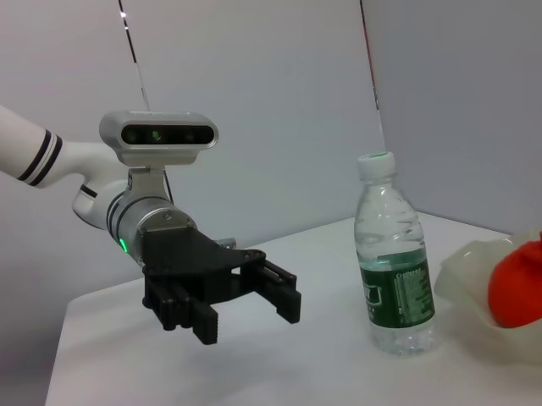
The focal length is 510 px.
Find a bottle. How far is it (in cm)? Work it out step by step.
Position in the image: (388, 234)
Edges: (375, 154), (408, 354)
Size in pixels = sqrt((408 - 375)**2 + (354 - 154)**2) = 203 px
Actual size ~ 17.8 cm
Distance = focal length * actual size / size in pixels = 510 * 17.8 / 203 = 44.7 cm
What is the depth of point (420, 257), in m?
0.436
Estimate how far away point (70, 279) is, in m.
0.803
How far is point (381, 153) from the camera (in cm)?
43.9
